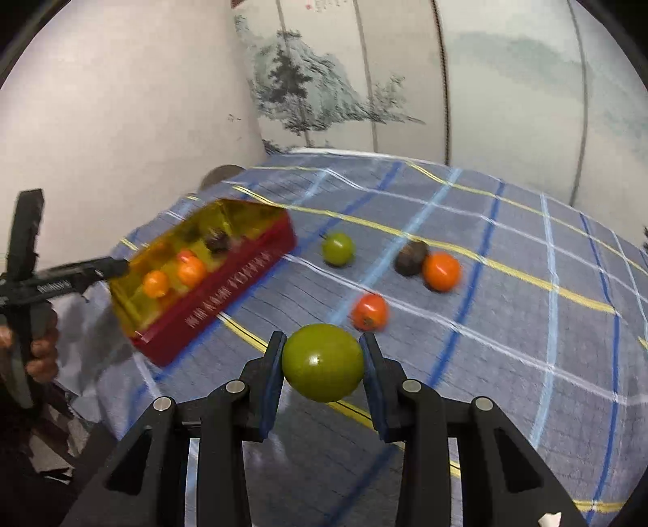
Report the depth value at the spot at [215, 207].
Close to 38 cm.
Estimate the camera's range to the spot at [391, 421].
Maybe 6 cm.
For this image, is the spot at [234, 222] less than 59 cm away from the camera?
Yes
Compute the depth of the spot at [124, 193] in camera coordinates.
Around 120 cm.
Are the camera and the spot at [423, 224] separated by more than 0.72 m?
No
